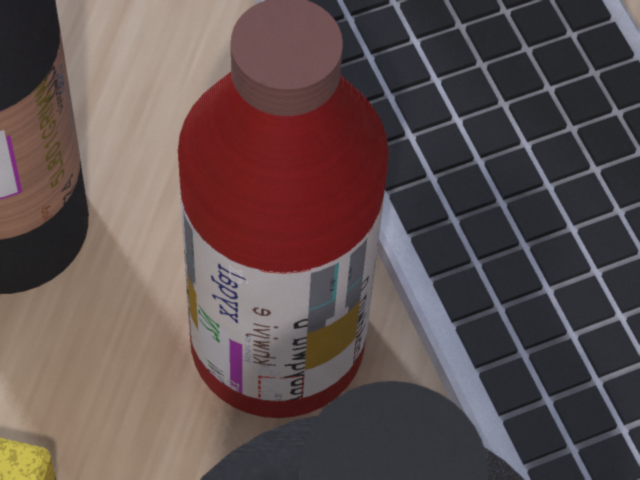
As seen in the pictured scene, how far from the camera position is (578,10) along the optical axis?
27.51 inches

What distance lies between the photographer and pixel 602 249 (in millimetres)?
648

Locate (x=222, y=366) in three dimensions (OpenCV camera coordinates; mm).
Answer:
(-32, 42, 609)

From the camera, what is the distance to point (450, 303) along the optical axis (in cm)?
63.6

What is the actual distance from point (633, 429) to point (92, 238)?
0.20 metres

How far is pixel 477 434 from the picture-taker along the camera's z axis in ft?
0.96

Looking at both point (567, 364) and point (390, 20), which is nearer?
point (567, 364)

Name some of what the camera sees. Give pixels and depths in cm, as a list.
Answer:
- bottle (281, 215): 51.6 cm

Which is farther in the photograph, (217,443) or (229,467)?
(217,443)

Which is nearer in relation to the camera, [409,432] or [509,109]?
[409,432]

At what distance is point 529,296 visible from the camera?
2.106 feet

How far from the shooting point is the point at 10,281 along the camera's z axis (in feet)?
2.11

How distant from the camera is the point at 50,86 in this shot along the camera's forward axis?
0.56 metres

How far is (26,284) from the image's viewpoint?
25.51 inches

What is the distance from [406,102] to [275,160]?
0.585 ft

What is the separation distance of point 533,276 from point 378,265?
0.188ft

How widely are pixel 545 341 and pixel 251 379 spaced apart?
105 millimetres

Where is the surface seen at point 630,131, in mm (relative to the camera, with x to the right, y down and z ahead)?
(115, -40, 677)
